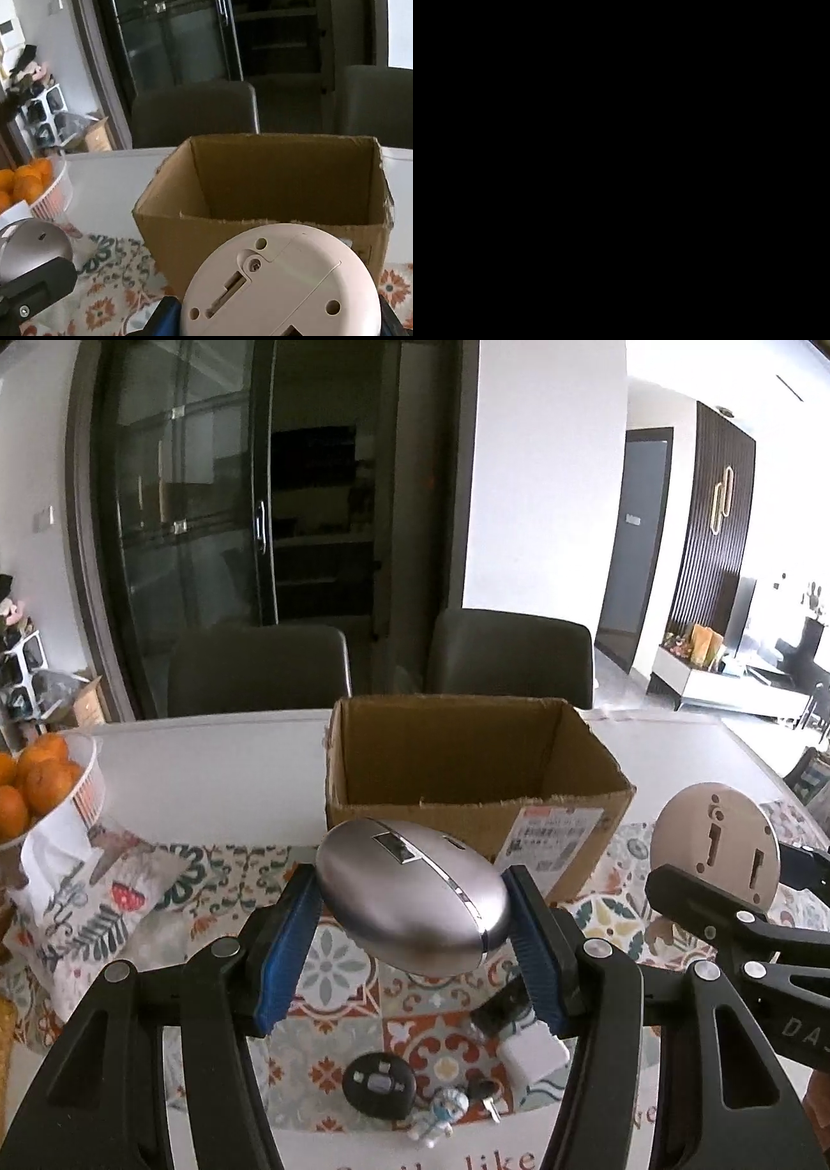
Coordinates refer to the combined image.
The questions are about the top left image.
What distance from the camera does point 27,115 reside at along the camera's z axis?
186.9 centimetres

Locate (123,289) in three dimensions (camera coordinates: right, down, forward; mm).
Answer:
(-125, 166, 422)

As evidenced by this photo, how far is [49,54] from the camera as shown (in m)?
1.802

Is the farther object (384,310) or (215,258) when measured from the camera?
(215,258)

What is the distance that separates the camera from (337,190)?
1.182 feet

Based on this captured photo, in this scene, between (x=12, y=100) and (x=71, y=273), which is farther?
(x=12, y=100)

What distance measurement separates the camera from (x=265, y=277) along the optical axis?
0.092m

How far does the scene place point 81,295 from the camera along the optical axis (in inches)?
16.92

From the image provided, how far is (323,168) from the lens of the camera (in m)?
0.352

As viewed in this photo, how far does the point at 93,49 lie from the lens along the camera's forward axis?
1687mm

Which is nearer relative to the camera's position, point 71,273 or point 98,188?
point 71,273

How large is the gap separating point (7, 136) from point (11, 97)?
29.0 cm

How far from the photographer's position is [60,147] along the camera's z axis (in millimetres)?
1874

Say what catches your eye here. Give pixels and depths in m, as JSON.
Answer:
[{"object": "round pink clock", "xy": [280, 321], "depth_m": 0.081}]

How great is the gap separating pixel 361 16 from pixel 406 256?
1.339 metres

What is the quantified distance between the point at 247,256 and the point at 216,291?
15mm

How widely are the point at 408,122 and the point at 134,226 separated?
25.81 inches

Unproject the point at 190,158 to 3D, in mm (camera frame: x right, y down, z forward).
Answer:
(-21, -13, 412)
